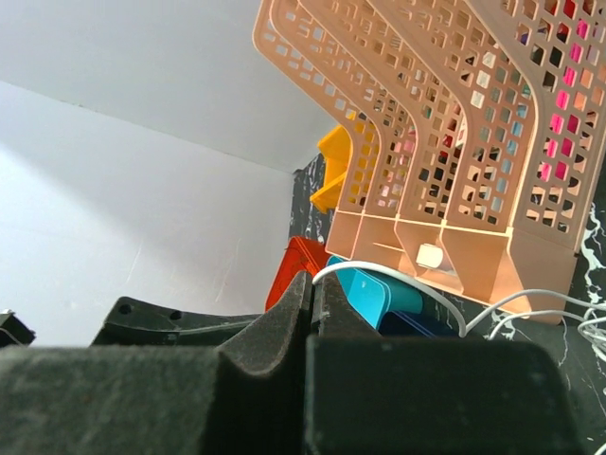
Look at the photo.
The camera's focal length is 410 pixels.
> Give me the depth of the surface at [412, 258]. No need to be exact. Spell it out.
forty-seven centimetres
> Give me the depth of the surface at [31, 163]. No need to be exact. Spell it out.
eighty-seven centimetres
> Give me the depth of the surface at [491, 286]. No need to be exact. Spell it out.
forty-two centimetres
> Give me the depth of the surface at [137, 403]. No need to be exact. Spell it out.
three centimetres
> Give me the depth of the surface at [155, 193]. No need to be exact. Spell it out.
ninety-six centimetres
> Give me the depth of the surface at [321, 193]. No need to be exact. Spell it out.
seventy centimetres
